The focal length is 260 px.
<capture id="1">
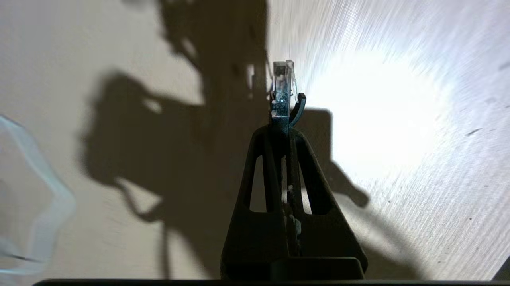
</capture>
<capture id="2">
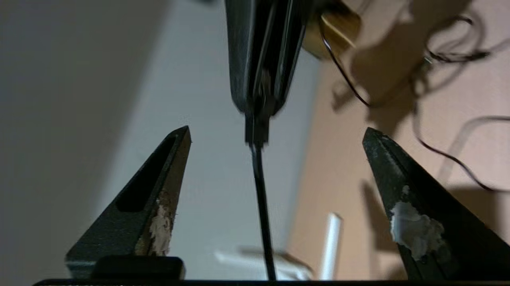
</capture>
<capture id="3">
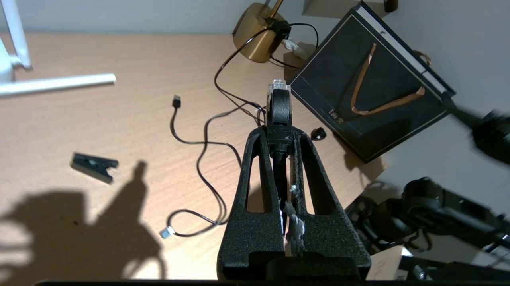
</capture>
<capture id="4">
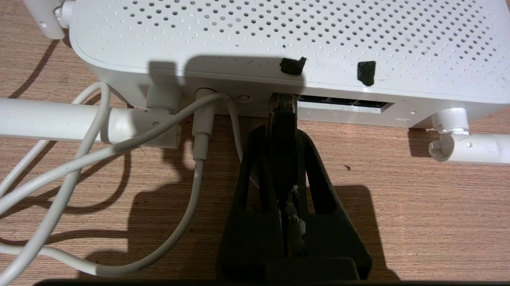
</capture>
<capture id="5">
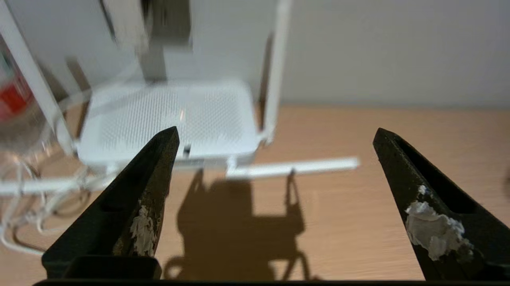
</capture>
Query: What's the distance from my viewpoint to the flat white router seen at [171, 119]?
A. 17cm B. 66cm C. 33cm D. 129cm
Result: C
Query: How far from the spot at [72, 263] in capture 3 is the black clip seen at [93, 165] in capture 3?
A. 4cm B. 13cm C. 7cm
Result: B
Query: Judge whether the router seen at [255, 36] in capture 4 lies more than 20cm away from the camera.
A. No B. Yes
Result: A
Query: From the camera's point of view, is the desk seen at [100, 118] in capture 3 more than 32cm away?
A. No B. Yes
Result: B
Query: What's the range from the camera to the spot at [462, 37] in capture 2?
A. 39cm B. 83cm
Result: A
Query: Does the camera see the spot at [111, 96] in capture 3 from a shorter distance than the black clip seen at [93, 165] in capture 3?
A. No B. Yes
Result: A
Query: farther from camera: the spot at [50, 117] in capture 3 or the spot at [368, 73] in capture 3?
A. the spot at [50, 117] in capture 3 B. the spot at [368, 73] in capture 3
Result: B
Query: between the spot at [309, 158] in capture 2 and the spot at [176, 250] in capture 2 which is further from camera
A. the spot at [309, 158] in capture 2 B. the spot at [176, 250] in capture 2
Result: A
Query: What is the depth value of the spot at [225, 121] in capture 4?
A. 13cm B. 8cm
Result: A
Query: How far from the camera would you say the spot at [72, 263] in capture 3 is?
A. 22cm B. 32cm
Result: B
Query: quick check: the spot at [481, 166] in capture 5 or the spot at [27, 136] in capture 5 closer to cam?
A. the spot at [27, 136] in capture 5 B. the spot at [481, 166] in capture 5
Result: A
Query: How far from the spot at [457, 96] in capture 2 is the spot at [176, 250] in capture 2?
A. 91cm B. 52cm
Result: B
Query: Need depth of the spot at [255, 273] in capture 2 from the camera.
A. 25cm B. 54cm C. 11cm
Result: B
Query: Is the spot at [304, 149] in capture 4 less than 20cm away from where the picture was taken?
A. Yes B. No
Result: A
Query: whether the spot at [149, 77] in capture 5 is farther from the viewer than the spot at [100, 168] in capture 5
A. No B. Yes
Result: B
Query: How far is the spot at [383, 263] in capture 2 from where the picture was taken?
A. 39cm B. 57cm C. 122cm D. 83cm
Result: A
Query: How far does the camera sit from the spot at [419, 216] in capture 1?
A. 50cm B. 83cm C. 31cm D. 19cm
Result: D
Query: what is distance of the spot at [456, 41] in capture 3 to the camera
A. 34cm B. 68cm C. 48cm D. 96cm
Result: B
